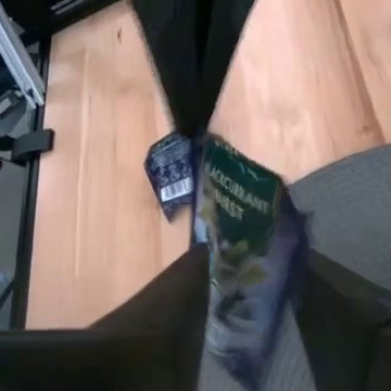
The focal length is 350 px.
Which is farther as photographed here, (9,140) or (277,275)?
(9,140)

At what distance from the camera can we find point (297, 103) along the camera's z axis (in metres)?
0.279

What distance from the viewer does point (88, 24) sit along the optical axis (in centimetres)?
44.4

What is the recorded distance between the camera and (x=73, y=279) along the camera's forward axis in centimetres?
32.4

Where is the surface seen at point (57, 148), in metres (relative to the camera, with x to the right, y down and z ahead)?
(-0.150, -0.051, 0.393)

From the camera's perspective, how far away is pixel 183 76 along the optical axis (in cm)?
11.2

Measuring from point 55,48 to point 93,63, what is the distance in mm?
83

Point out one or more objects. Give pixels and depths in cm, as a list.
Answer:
- dark navy sachet (241, 222): 10.0 cm

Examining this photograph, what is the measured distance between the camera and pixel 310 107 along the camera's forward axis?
0.273 metres

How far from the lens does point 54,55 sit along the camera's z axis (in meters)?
0.454

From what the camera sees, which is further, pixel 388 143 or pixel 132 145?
pixel 132 145

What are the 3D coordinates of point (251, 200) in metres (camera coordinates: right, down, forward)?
(0.016, 0.001, 0.099)

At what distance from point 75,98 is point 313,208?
298 mm

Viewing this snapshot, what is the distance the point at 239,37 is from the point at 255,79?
0.203 metres

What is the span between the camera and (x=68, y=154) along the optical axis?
382mm

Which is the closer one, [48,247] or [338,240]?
[338,240]

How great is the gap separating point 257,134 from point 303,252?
0.205 m

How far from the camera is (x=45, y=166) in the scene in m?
0.391
